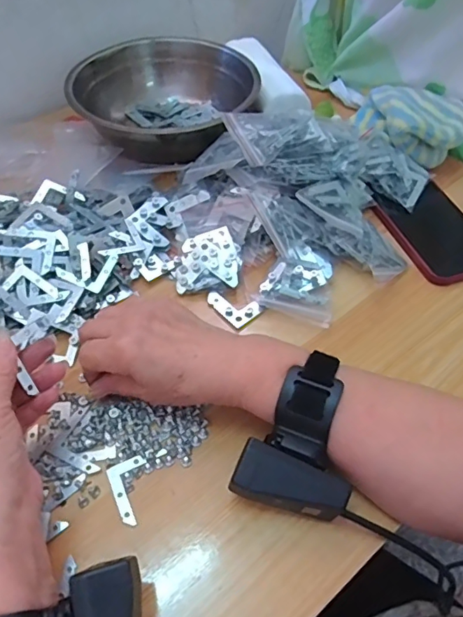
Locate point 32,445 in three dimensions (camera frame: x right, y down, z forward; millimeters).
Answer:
(-141, 97, 345)

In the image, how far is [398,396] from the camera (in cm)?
30.9

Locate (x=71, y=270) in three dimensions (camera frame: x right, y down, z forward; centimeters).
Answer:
(-13.9, -3.3, 42.5)

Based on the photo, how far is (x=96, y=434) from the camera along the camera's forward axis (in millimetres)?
349

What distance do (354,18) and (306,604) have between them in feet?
2.021

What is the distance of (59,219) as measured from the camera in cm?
45.2

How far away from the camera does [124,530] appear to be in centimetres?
31.1

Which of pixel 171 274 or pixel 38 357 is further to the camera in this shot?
pixel 171 274

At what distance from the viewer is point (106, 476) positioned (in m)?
0.333

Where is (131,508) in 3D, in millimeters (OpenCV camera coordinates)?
(-66, 132, 320)

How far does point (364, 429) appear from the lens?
29.6 centimetres

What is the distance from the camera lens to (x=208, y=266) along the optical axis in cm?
43.7

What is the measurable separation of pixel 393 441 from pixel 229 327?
17.1 centimetres

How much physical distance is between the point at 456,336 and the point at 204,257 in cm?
23.1

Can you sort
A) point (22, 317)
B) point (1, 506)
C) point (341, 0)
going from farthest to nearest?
point (341, 0), point (22, 317), point (1, 506)

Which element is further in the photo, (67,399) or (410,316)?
(410,316)

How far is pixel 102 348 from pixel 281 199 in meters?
0.227

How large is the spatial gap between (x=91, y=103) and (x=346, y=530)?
528 mm

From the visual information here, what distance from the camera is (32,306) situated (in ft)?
1.344

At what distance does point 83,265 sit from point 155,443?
0.170 meters

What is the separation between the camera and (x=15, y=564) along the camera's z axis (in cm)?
24.1

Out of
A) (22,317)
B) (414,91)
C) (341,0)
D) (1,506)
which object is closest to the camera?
(1,506)

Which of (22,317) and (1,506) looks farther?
(22,317)
